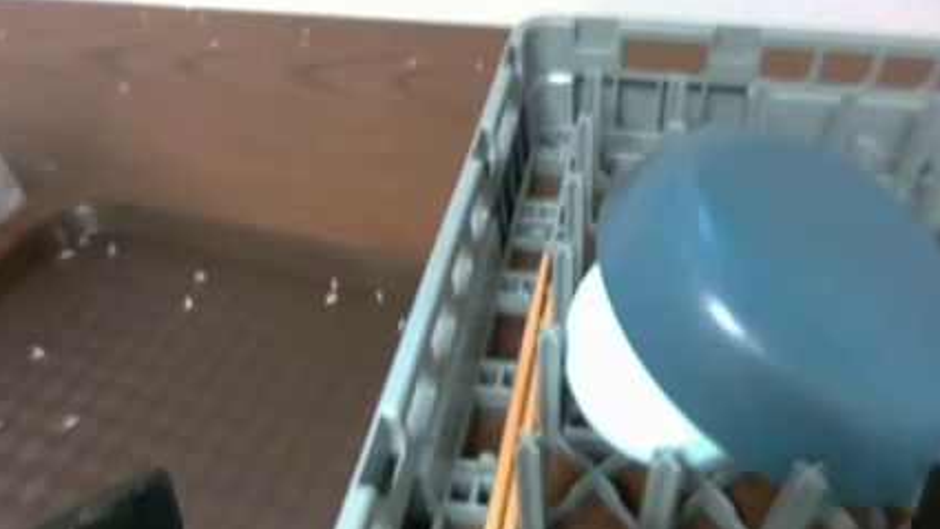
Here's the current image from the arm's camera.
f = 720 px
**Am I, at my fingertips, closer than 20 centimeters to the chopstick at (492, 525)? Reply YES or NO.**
NO

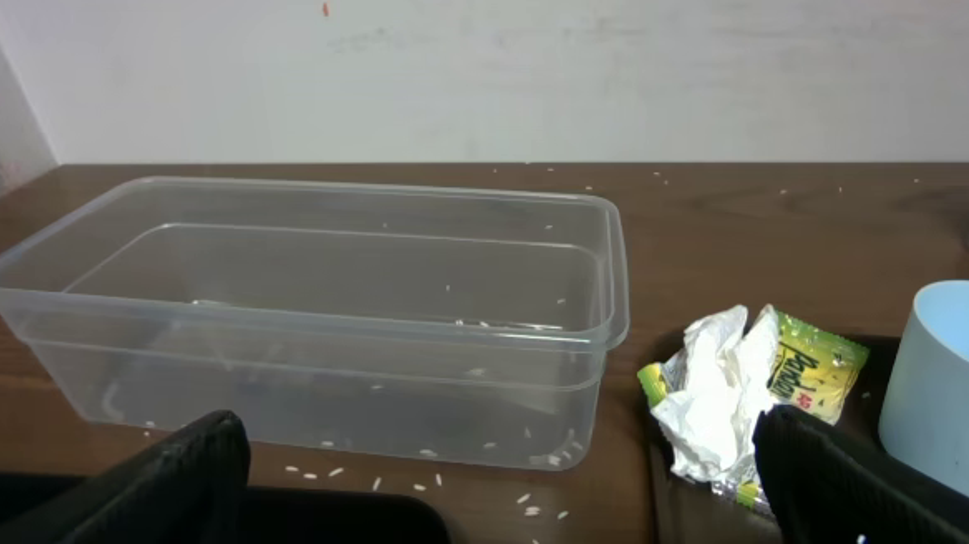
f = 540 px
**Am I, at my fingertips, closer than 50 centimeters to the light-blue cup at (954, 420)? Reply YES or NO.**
YES

